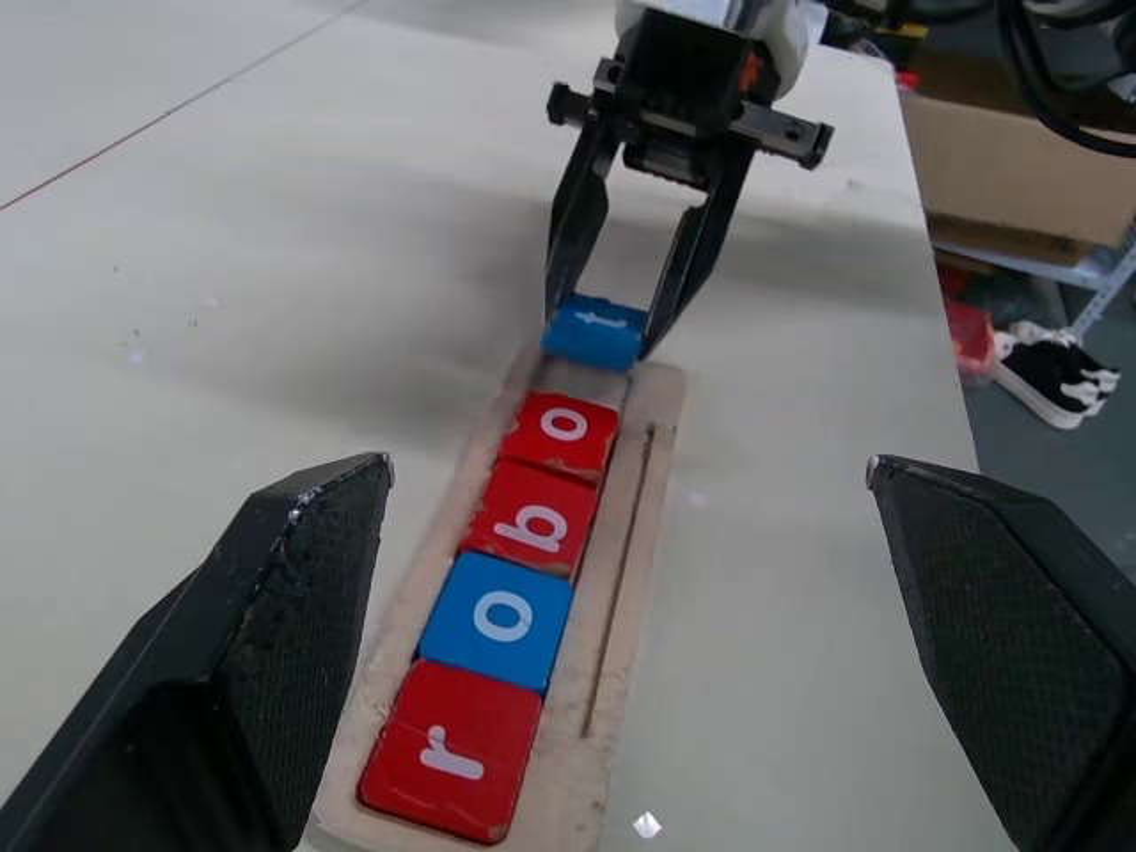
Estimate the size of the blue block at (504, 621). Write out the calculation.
True size ≈ 3.1 cm
Opposite edges: (437, 601), (560, 638)
Size in pixels = sqrt((560 - 437)^2 + (638 - 601)^2) = 128 px
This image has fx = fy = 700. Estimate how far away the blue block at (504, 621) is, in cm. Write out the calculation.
Depth = focal length * true size / size in pixels = 700 * 3.1 / 128 = 17.0 cm
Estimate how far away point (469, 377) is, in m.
0.24
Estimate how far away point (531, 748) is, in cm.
15.4
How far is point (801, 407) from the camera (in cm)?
25.3
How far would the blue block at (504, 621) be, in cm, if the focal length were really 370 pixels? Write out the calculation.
Depth = focal length * true size / size in pixels = 370 * 3.1 / 128 = 9.0 cm
